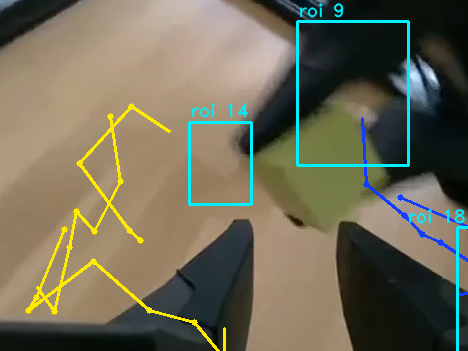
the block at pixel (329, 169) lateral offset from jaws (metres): 0.015 right
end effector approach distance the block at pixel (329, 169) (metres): 0.037
